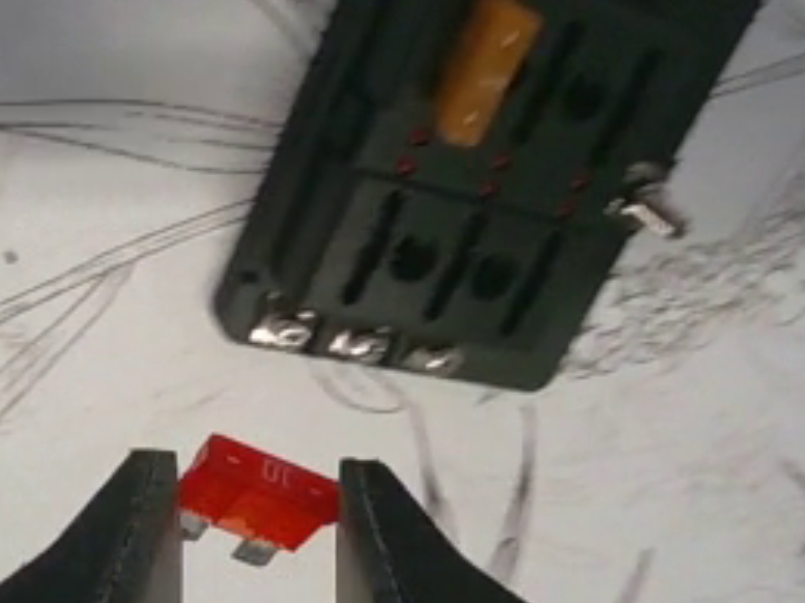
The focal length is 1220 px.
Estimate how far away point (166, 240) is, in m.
0.189
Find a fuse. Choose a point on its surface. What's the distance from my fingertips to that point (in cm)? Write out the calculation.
Where the fingertips would meet: at (223, 480), depth ≈ 15.0 cm
Fuse: at (498, 35), depth ≈ 15.6 cm
Ahead = object depth - fingertip depth = 15.6 - 15.0 = 0.6 cm
Right of the fingertips ≈ 3.5 cm
Down from the fingertips ≈ -5.6 cm
Distance = sqrt(ahead^2 + right^2 + down^2) = sqrt(0.6^2 + 3.5^2 + (-5.6)^2) = 6.6 cm
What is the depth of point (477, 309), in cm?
19.1
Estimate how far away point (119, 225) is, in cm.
18.5
